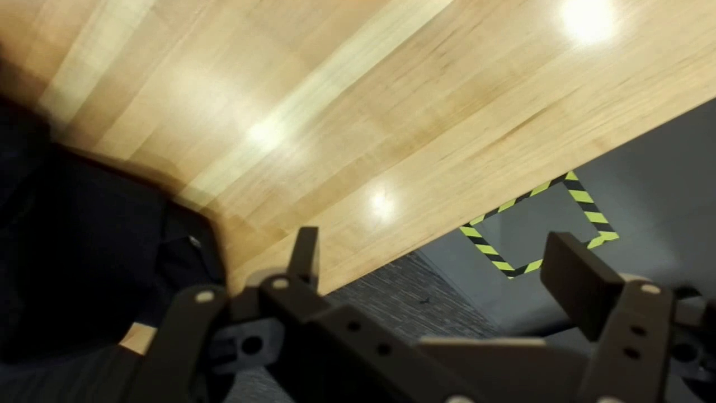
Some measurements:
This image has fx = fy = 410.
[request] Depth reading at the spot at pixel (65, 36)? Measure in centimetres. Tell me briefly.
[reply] Estimated at 31.0cm.
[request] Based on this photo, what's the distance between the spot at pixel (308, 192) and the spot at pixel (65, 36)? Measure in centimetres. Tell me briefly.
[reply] 22.4cm or so.
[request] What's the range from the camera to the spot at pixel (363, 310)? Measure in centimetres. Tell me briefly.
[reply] 232.2cm, roughly.
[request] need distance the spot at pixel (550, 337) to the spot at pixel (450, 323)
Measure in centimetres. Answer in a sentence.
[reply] It comes to 51.6cm.
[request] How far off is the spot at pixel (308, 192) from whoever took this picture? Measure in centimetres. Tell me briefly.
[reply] About 38.9cm from the camera.
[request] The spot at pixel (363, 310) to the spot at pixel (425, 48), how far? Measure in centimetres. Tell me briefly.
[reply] About 215.4cm.
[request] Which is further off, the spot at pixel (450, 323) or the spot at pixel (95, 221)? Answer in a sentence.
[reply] The spot at pixel (450, 323) is the farther one.
